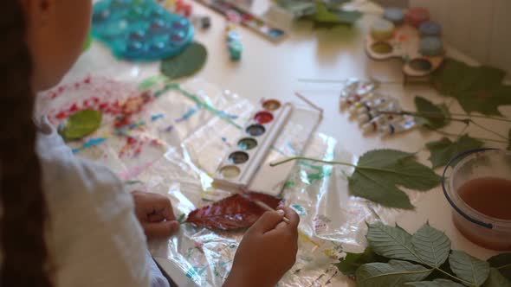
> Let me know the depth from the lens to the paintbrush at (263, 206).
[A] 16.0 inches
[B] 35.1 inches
[B] 35.1 inches
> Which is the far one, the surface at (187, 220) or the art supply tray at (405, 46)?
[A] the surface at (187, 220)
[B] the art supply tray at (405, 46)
[B] the art supply tray at (405, 46)
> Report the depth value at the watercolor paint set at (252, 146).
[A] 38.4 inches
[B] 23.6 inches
[A] 38.4 inches
